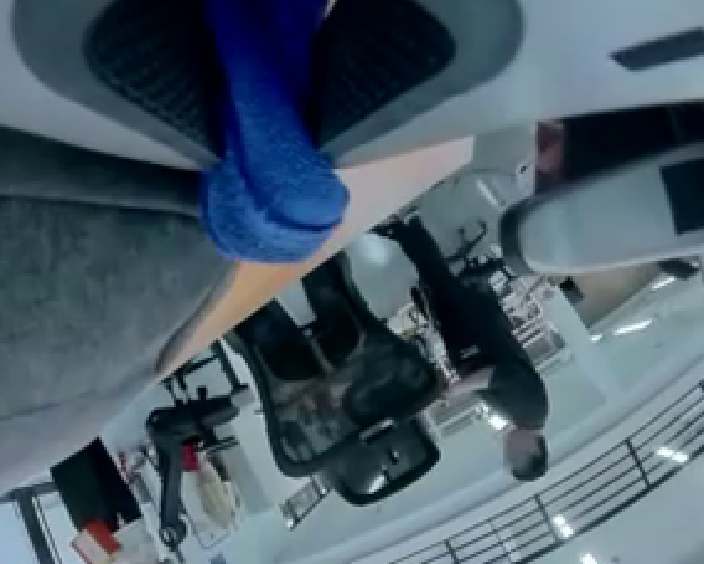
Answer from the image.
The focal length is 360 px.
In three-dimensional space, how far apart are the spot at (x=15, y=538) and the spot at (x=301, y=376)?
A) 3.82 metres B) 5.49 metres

A

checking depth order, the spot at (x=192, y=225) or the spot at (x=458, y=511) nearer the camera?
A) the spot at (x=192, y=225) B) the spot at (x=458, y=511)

A

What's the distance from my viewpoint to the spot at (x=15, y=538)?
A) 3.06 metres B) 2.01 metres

B

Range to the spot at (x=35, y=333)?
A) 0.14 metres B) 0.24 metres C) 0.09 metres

C

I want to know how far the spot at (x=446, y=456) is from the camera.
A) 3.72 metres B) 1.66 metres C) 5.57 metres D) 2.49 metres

C

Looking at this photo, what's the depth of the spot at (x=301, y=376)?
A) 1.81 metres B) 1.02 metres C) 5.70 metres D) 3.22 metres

B

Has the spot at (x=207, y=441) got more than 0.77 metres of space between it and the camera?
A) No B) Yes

B

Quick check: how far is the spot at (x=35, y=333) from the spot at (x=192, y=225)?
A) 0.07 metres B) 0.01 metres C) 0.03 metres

A

